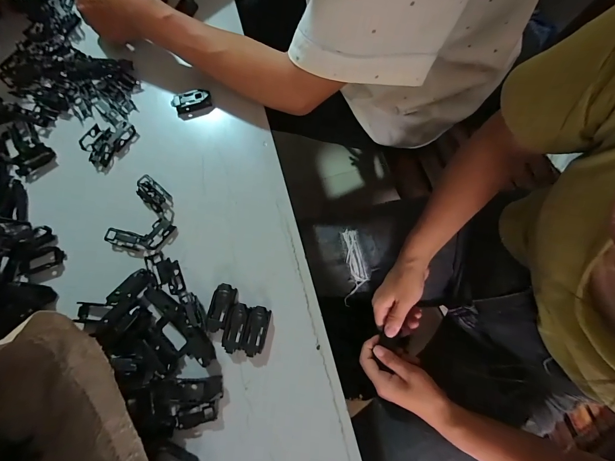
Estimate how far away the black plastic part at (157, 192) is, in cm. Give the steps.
Edge pixels: (137, 181), (167, 209)
Physical span ≈ 5.0 cm
Span in the image = √((167 − 137)² + (209 − 181)²) = 41 px
Focal length ≈ 300 px
Distance = focal length × physical span / span in the image = 300 × 5.0 / 41 = 36.6 cm
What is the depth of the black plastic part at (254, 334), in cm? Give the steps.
Edge pixels: (261, 306), (249, 356)
Physical span ≈ 5.5 cm
Span in the image = √((261 − 249)² + (356 − 306)²) = 51 px
Distance = focal length × physical span / span in the image = 300 × 5.5 / 51 = 32.4 cm
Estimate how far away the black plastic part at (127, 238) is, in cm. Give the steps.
Edge pixels: (104, 236), (145, 247)
Physical span ≈ 5.0 cm
Span in the image = √((145 − 104)² + (247 − 236)²) = 42 px
Distance = focal length × physical span / span in the image = 300 × 5.0 / 42 = 35.7 cm
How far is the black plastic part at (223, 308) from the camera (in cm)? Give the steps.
Edge pixels: (230, 285), (209, 332)
Physical span ≈ 5.6 cm
Span in the image = √((230 − 209)² + (332 − 285)²) = 51 px
Distance = focal length × physical span / span in the image = 300 × 5.6 / 51 = 32.9 cm
